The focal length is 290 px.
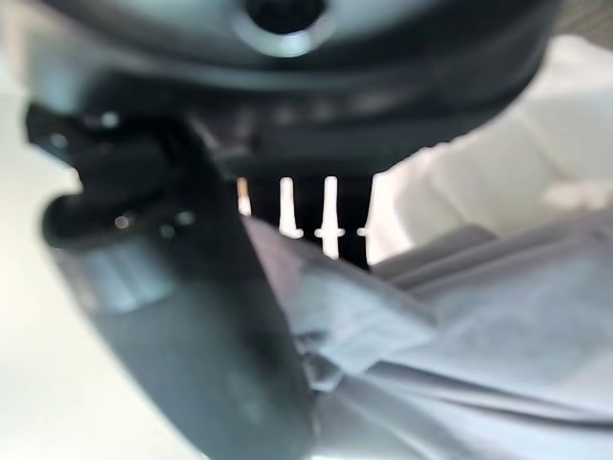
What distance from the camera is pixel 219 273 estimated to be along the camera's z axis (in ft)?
0.18

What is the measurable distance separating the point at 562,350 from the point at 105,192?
0.14 meters

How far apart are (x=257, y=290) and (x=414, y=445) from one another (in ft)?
0.35

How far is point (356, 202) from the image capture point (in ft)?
0.41

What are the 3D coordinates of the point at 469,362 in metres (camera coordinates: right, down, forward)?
(0.060, 0.045, 0.106)

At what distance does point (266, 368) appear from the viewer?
6.4 cm

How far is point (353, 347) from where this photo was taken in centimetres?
9.8

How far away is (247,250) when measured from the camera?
0.200 ft

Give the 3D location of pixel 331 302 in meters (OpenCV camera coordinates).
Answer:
(0.008, 0.020, 0.091)

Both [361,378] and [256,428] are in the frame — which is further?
[361,378]

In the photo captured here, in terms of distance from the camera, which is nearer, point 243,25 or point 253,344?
point 243,25

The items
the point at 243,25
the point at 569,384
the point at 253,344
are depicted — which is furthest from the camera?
the point at 569,384

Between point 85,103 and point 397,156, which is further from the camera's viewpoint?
point 397,156

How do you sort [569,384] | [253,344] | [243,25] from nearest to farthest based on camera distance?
[243,25]
[253,344]
[569,384]

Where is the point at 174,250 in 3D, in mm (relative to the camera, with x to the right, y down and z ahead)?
(-23, 2, 51)

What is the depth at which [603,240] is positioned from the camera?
0.313 feet

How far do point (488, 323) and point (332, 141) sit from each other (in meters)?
0.09

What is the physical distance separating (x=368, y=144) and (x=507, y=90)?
0.03 metres

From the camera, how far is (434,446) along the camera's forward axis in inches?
4.62

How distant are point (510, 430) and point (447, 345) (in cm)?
4.5

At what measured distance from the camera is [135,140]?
0.05 metres

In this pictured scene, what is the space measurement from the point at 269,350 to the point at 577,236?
11.0cm

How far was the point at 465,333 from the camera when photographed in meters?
0.10
